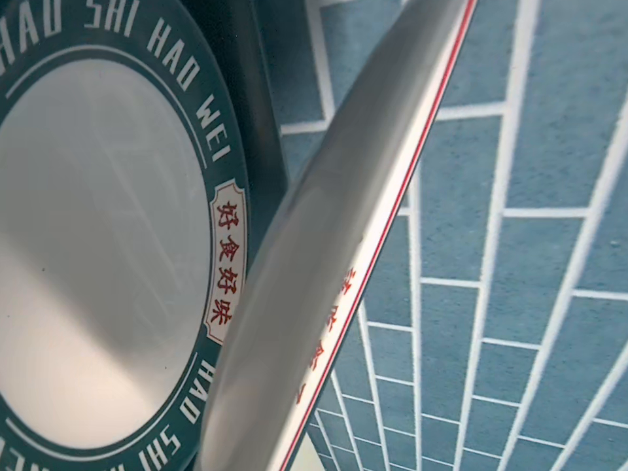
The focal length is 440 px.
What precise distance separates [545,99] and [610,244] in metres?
0.096

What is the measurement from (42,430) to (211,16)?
0.551 ft

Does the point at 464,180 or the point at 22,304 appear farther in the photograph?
the point at 464,180

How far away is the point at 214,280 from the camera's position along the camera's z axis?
211mm

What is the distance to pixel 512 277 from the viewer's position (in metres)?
0.330

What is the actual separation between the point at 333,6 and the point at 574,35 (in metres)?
0.093

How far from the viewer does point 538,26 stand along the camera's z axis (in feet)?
0.732

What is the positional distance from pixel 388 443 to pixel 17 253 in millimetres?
588

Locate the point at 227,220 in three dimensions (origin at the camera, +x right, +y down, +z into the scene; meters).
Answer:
(-0.043, -0.007, 0.217)

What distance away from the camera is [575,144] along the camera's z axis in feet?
0.844

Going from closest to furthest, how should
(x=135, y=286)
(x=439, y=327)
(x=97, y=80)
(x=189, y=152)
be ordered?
(x=97, y=80) < (x=135, y=286) < (x=189, y=152) < (x=439, y=327)

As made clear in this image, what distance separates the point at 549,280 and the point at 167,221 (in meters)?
0.249

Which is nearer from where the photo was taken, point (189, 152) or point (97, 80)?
point (97, 80)

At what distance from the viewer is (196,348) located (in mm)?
198

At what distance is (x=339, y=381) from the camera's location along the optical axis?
50.8cm

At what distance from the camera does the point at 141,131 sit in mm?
156

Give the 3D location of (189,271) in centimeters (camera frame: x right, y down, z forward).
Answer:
(-5.6, 1.5, 19.1)

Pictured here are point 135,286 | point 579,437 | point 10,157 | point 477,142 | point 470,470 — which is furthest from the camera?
point 470,470

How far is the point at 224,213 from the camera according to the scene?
0.214 m

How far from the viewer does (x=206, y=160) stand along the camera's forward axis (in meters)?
0.196

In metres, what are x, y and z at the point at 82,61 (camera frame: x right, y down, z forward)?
(-0.070, -0.050, 0.127)

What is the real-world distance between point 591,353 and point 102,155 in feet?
1.170
